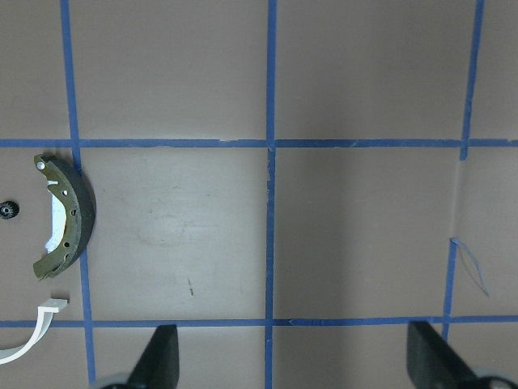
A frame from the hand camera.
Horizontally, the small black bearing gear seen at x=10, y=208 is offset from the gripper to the left.
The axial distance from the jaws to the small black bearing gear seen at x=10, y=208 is 30 cm.
